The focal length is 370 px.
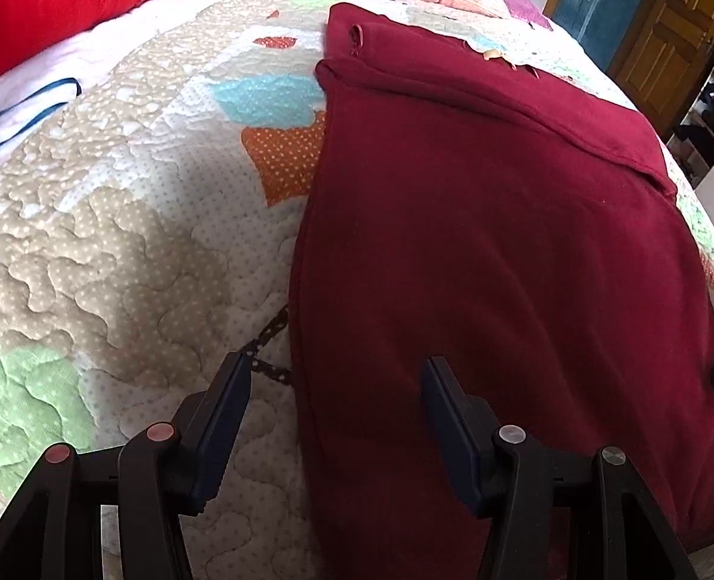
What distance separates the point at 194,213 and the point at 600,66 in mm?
3749

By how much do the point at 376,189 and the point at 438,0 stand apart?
1.855 feet

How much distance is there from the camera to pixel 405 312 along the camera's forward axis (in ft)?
0.494

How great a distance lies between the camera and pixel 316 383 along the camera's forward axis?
0.129 m

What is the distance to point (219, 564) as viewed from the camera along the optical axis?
9.7 centimetres

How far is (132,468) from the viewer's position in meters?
0.060

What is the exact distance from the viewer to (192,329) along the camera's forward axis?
13.9cm

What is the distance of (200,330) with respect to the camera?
14.0 cm

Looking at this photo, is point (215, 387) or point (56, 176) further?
point (56, 176)

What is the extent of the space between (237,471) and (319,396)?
42 mm

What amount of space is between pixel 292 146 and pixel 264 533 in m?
0.199

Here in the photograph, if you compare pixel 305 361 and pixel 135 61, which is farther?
pixel 135 61

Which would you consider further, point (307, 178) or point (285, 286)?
point (307, 178)

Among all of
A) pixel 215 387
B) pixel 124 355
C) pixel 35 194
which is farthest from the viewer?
pixel 35 194

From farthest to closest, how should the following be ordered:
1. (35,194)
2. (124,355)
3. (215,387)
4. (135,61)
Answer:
(135,61), (35,194), (124,355), (215,387)

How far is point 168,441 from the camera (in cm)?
7.0

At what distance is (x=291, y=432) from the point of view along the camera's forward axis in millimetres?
130

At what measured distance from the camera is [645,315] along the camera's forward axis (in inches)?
7.13

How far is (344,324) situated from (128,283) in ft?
0.319

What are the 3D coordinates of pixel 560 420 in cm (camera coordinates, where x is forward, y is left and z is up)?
(13.3, -8.8, -5.6)

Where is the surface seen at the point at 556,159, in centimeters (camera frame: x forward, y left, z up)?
(25.3, -16.3, 10.3)

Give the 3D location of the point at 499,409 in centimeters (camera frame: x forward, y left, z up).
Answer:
(13.5, -5.8, -4.8)

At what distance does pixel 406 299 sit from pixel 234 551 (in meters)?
0.122
